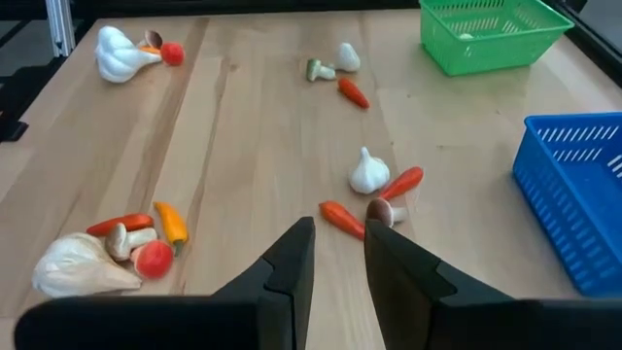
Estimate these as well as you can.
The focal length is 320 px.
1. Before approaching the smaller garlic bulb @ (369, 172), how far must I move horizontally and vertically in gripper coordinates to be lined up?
Right by 40 millimeters; down by 39 millimeters.
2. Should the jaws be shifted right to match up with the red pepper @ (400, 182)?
Yes.
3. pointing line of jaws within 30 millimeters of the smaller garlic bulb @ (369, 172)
No.
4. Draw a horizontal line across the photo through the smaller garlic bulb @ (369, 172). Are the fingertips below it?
Yes.
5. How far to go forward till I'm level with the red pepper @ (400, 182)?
172 millimeters.
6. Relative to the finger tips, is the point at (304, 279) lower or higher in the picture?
Lower.
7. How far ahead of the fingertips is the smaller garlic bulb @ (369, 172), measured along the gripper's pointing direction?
165 millimeters.
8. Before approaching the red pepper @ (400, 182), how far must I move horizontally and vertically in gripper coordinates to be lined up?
Right by 71 millimeters; down by 51 millimeters.
